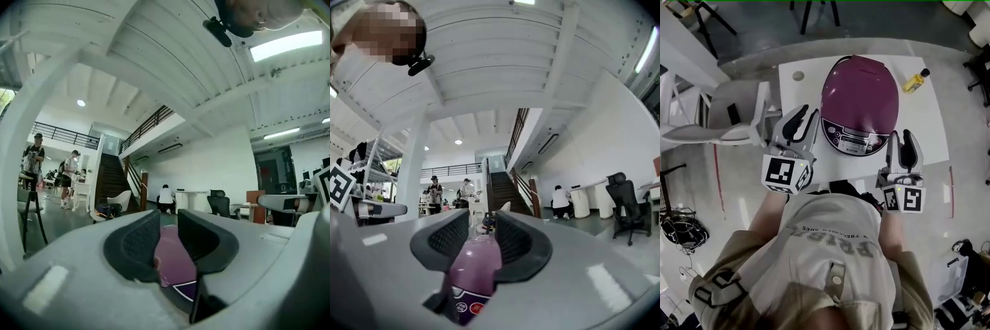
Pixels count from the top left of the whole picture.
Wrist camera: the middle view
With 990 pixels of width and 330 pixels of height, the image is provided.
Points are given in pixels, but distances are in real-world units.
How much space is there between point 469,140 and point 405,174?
6.15 m

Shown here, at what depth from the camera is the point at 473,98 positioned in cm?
148.0

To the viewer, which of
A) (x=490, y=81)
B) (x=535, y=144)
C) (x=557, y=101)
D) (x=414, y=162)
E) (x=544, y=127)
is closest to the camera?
(x=414, y=162)

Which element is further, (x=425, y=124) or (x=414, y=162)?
(x=425, y=124)

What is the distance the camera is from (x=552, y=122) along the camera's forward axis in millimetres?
2457

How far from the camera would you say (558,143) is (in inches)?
120.42

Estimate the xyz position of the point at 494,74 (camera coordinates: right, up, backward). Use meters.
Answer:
(0.022, 1.450, -1.197)

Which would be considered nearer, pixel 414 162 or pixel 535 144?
pixel 414 162

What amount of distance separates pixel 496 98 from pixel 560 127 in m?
2.36

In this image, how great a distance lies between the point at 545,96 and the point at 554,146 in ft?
7.11

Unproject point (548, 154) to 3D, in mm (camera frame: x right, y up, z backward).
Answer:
(2131, 413, -3668)

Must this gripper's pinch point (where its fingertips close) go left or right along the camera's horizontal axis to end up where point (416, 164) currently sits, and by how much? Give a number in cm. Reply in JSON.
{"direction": "left", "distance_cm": 109.4}

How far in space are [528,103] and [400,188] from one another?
2432 mm

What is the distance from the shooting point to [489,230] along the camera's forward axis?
106.9cm

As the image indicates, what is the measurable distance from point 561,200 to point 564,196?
11.2 centimetres

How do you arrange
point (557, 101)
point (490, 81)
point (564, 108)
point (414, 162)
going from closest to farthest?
1. point (414, 162)
2. point (490, 81)
3. point (557, 101)
4. point (564, 108)

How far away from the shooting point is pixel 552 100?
153.7 centimetres

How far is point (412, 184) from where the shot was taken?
1009 mm

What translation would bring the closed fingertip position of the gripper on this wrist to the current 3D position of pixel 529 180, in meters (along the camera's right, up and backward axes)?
(1.097, -0.442, -2.855)

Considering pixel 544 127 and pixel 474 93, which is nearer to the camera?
pixel 474 93

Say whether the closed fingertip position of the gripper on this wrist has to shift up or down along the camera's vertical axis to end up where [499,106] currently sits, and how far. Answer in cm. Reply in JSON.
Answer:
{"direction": "up", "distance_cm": 110.0}

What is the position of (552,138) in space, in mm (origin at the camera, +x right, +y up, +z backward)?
(1651, 746, -2533)

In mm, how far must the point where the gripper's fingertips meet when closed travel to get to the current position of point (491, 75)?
1855

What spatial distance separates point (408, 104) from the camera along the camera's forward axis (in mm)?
1250

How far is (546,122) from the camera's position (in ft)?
7.95

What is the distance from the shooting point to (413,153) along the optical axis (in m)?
1.08

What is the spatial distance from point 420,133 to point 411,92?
0.85 meters
